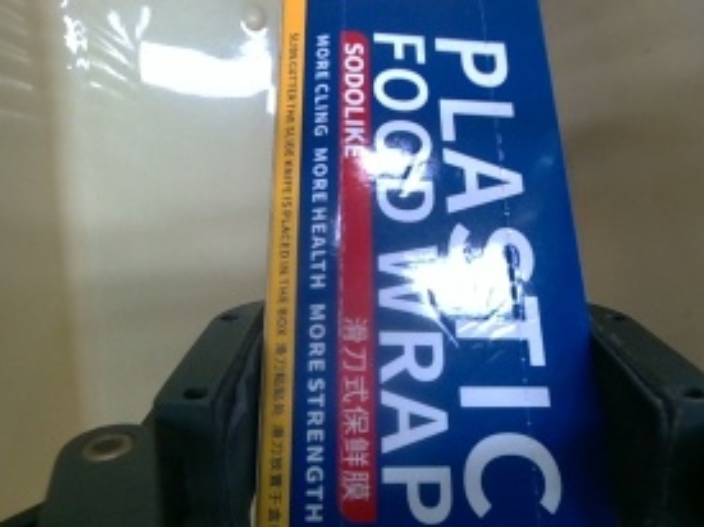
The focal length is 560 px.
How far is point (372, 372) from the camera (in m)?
0.078
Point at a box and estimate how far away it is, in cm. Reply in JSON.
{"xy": [433, 510], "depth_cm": 7.2}
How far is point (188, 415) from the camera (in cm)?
6.8
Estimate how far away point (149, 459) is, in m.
0.064
